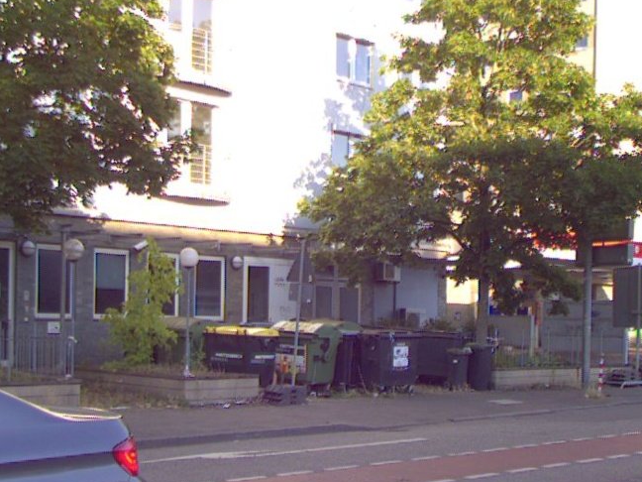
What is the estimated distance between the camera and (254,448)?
12.5 meters

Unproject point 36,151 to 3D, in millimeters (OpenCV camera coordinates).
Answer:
(-4259, -1285, 14631)

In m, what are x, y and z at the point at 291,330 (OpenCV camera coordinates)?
(-0.63, 1.80, 20.42)

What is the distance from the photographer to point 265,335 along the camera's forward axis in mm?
18999

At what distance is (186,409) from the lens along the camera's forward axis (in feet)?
54.1

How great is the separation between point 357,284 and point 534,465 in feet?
44.3

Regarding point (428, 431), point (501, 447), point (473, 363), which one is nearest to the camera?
point (501, 447)

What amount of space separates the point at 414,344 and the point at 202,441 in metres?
8.48

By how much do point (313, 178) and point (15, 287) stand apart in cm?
977

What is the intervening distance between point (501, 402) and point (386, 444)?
751cm

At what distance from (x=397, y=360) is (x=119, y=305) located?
5896 mm

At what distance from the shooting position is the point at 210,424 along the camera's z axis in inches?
574

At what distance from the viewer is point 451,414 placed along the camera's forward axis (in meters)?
17.7

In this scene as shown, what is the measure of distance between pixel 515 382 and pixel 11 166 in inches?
537

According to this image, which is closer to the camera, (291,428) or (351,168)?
(291,428)

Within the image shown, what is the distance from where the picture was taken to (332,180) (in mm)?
27063

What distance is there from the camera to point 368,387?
807 inches

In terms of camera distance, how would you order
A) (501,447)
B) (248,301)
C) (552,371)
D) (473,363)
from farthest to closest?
1. (248,301)
2. (552,371)
3. (473,363)
4. (501,447)

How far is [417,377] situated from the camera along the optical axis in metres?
23.7

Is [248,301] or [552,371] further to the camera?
[248,301]

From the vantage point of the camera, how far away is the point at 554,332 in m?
29.2

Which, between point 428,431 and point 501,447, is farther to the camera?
point 428,431

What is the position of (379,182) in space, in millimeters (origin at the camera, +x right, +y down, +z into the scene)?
(1311, -1246, 22437)
